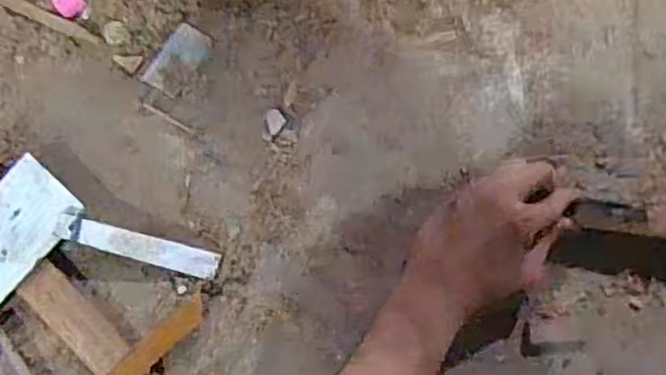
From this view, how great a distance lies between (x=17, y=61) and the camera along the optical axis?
1.637ft

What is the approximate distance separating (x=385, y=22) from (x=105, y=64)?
8.76 inches

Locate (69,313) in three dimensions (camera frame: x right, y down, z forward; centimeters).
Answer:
(-20.4, 9.7, 49.0)

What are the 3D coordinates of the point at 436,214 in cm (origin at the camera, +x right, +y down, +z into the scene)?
(7.5, 2.1, 51.6)

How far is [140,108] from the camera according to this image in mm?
514

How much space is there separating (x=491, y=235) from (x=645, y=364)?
0.166m

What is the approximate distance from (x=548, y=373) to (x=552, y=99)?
0.212 metres

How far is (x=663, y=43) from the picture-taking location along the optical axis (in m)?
0.563

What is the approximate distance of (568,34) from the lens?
55.5 cm

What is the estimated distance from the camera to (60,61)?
507 millimetres

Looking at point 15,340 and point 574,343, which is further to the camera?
point 574,343

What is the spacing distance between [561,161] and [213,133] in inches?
10.67

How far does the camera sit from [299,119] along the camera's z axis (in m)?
0.524

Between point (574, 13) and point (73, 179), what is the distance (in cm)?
41.2

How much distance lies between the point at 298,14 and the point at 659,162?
0.303 metres

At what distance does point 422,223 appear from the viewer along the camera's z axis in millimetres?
515

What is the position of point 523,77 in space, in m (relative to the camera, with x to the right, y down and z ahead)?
(0.144, -0.085, 0.545)

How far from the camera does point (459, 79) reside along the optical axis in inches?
21.05

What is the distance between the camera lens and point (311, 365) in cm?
50.5
